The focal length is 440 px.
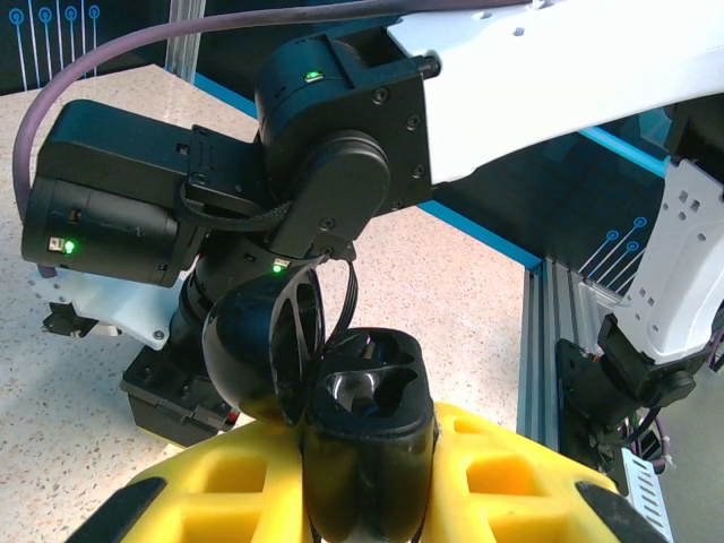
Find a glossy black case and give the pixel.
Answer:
(368,413)

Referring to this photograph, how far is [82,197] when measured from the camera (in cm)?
16.6

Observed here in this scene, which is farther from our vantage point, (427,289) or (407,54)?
(427,289)

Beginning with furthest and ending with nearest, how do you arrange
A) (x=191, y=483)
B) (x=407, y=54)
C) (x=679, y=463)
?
(x=679, y=463)
(x=407, y=54)
(x=191, y=483)

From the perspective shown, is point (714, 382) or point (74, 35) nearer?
point (74, 35)

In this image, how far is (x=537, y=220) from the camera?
732 mm

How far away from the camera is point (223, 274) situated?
210mm

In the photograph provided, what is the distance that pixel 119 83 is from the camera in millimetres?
652

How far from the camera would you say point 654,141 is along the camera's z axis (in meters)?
0.619

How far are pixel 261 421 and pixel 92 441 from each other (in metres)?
0.292

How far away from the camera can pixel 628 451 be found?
482mm

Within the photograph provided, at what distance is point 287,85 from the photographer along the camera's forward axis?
0.548ft

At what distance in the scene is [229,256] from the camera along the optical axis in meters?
0.203

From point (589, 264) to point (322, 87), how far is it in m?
0.709

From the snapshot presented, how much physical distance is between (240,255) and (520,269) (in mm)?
580

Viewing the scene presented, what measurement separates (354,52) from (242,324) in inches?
5.77

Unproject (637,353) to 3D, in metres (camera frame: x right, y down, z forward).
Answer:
(0.264, 0.079, 0.417)

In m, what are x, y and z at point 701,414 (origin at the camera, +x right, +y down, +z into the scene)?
(0.465, 0.197, 0.596)
